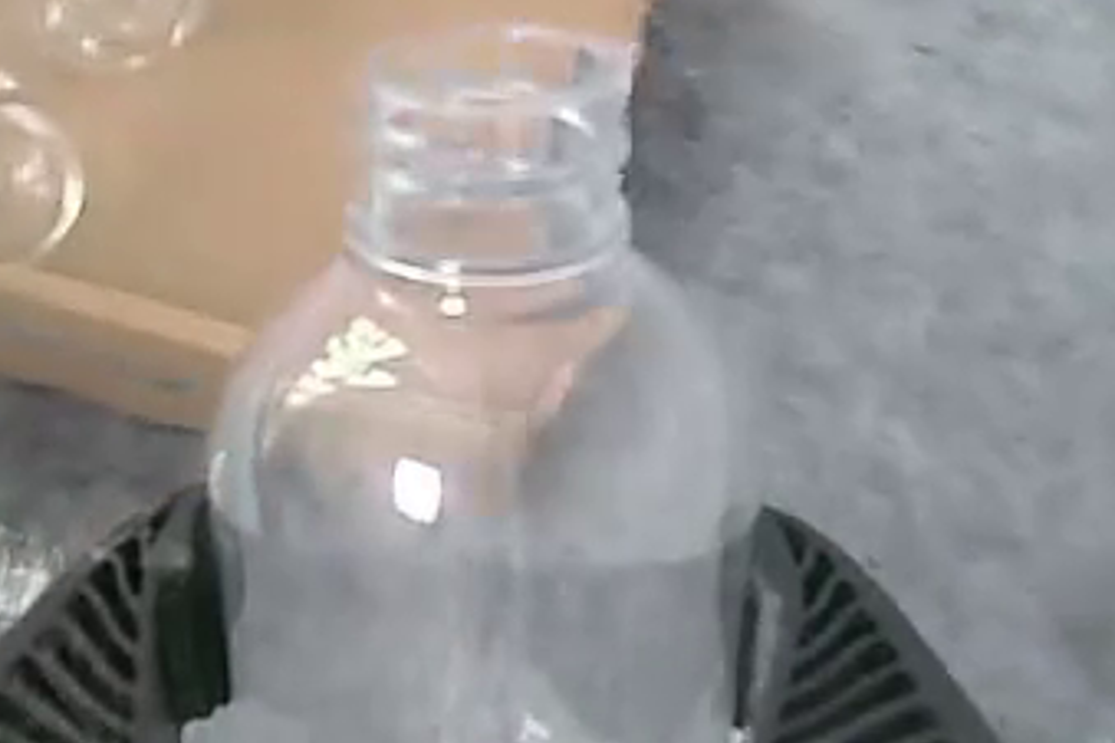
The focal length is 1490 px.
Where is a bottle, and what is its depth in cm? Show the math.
Position in the image: (478, 488)
Opposite edges: (225, 560), (735, 560)
Size in pixels = 735 − 225 = 510 px
True size ≈ 4.3 cm
Depth = focal length × true size ÷ size in pixels = 1490 × 4.3 ÷ 510 = 12.6 cm
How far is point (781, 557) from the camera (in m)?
0.125
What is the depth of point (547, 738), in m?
0.126
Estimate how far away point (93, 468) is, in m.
0.275
